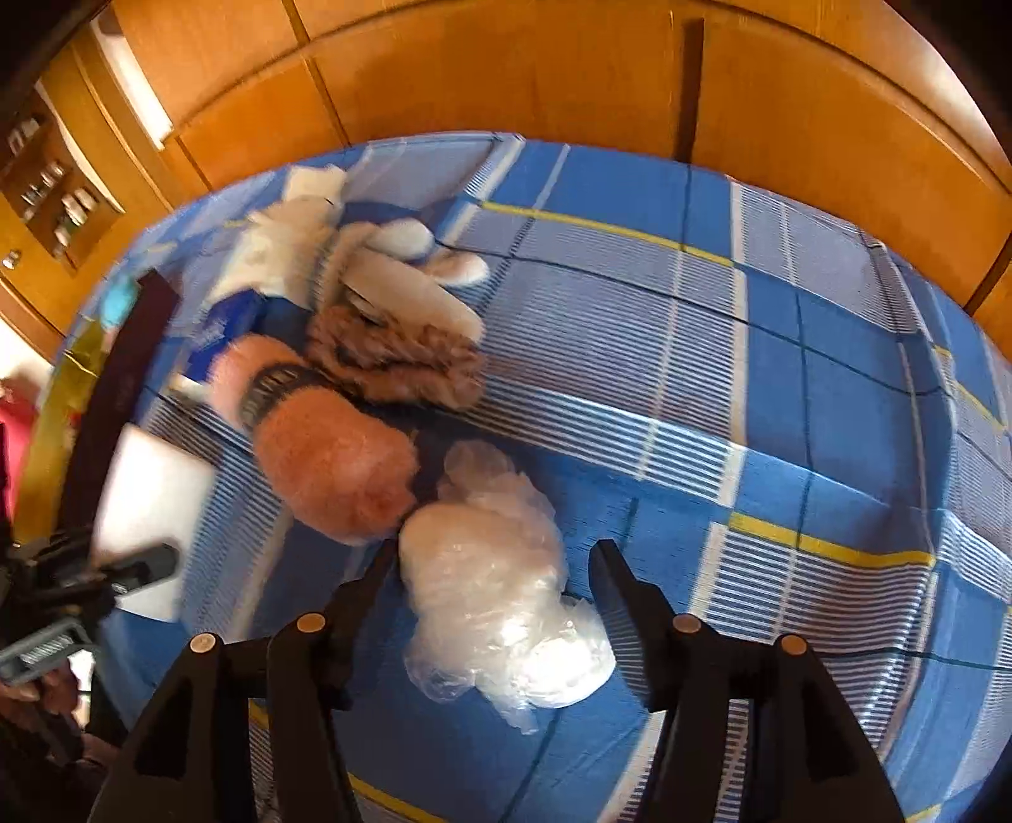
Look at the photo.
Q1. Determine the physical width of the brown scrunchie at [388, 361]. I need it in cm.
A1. 3.3

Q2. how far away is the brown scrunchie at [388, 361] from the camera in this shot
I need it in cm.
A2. 15.5

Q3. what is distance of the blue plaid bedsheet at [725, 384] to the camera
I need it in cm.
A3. 15.8

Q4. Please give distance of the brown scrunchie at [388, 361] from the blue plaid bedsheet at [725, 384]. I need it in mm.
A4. 152

